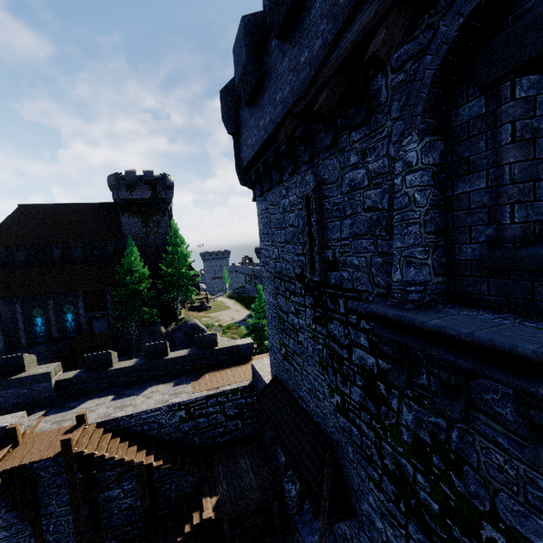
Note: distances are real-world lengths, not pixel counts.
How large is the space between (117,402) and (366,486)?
1264cm

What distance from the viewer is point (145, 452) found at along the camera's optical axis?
1167 centimetres

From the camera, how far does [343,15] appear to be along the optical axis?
175 inches

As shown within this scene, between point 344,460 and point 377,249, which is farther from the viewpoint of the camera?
point 344,460

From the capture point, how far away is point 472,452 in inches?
141

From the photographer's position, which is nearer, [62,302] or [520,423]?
[520,423]

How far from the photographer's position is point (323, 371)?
23.8 ft

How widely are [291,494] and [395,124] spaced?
13.0m

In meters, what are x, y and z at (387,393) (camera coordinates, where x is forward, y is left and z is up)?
(4.99, -2.13, -2.24)

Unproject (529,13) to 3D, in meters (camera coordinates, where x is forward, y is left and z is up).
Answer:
(2.87, -2.72, 2.73)

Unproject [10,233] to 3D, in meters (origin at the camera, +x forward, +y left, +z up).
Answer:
(33.03, 31.74, 4.59)

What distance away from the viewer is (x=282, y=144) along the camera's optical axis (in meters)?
7.41

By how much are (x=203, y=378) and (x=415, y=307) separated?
46.3 ft

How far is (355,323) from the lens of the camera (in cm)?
568

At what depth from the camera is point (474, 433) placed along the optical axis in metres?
3.51

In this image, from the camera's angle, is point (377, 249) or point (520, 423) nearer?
point (520, 423)

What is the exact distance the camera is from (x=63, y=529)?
39.1ft

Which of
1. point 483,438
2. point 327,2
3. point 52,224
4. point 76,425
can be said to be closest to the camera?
point 483,438

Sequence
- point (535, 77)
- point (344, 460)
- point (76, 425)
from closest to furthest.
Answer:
point (535, 77)
point (344, 460)
point (76, 425)

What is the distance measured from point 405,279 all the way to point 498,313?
113cm

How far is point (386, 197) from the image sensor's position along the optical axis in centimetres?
451

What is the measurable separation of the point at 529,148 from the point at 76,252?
4230cm

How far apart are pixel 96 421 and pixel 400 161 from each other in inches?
601
